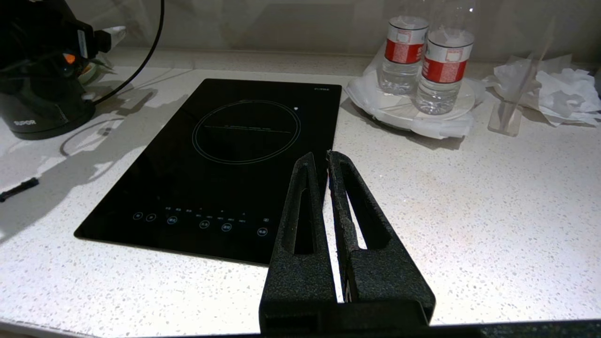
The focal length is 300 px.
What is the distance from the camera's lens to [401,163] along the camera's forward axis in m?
0.47

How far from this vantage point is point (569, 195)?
1.356ft

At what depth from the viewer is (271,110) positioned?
0.58 metres

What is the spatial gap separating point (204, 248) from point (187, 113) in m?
0.32

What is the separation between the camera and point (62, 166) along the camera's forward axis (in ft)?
1.61

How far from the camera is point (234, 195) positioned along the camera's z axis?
0.42 meters

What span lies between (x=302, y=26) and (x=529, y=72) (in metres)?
0.42

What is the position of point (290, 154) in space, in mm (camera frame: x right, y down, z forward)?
(-19, -27, 485)

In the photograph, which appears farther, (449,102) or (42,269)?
(449,102)

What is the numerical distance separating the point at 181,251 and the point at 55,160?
323mm

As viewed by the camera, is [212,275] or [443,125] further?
[443,125]

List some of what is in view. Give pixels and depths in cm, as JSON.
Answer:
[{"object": "kettle", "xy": [37, 94], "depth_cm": 49.6}]

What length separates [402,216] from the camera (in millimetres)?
396

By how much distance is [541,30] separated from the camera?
58.5 centimetres

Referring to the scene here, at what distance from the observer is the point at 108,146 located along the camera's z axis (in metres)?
0.53

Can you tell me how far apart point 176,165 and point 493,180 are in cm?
47.6

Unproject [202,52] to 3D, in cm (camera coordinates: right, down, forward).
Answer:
(-23.9, -28.1, 72.0)

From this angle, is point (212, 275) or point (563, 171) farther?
point (563, 171)
